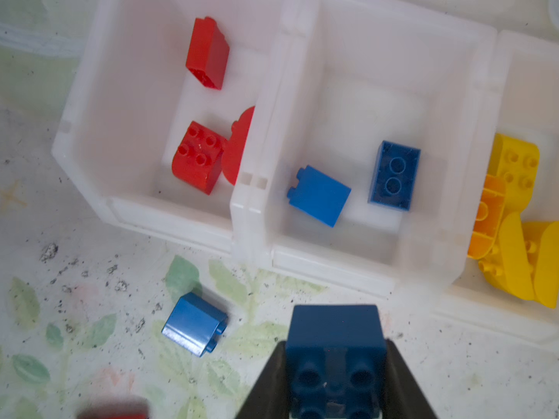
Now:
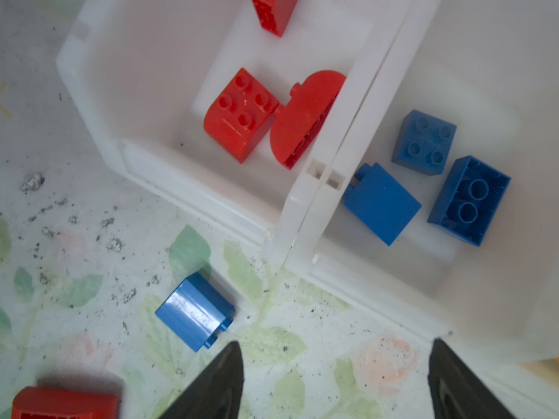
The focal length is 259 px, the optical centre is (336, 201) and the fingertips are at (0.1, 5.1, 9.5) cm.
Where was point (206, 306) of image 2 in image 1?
[202, 317]
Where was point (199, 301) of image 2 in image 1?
[194, 314]
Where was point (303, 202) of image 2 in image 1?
[243, 206]
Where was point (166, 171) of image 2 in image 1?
[149, 213]
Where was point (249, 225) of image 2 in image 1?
[221, 239]
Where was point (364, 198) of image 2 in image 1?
[304, 195]
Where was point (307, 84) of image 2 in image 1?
[242, 119]
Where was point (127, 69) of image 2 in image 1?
[105, 143]
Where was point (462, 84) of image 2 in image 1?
[373, 88]
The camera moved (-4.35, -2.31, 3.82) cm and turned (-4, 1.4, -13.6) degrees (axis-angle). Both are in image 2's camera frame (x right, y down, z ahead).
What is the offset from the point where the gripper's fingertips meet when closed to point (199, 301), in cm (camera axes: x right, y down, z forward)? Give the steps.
Same point in image 1: (194, 314)
Lens distortion: small
Without the rotation = (194, 314) rotated by (4, -1.4, 13.6) degrees = (169, 258)
Shift in y = 258 - 301 = -43 px
Pixels from centre = 258 - 201 = 57 px
Depth = (focal length * move down - pixels from centre * move ahead) / shift = (259 * (-2.31) - 57 * 3.82) / (-43) = (-598.29 - 217.74) / (-43) = -816.03 / (-43) = 19.0 cm
Right of the camera ~ -10.1 cm
Down from the camera ~ 6.8 cm
From the fingertips = (right, down, depth) - fingertips = (-10.1, 6.8, 19.0) - (0.1, 5.1, 9.5) = (-10.2, 1.7, 9.5) cm
Between the fingers? no
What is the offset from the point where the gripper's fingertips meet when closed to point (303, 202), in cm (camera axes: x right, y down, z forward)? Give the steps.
Same point in image 1: (243, 206)
Lens distortion: small
Without the rotation = (243, 206) rotated by (4, -1.4, 13.6) degrees = (239, 165)
Shift in x = 239 - 303 = -64 px
Pixels from centre = 239 - 336 = -97 px
Depth = (focal length * move right - pixels from centre * move ahead) / shift = (259 * (-4.35) - (-97) * 3.82) / (-64) = (-1126.65 - (-370.54)) / (-64) = -756.11 / (-64) = 11.8 cm
Right of the camera = (x - centre x) * depth / focal length = (303 - 336) * 11.8 / 259 = -1.5 cm
Down from the camera = (y - centre y) * depth / focal length = (202 - 201) * 11.8 / 259 = 0.0 cm
From the fingertips = (right, down, depth) - fingertips = (-1.5, 0.0, 11.8) - (0.1, 5.1, 9.5) = (-1.6, -5.1, 2.3) cm
Between the fingers? no
